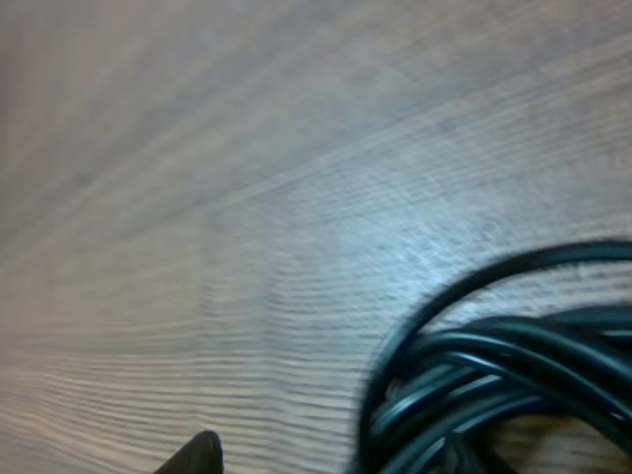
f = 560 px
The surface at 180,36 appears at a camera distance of 255 mm.
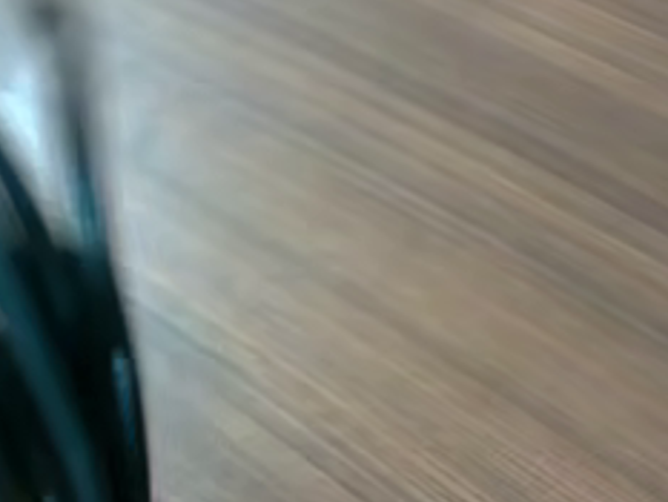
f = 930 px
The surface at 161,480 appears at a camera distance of 383 mm.
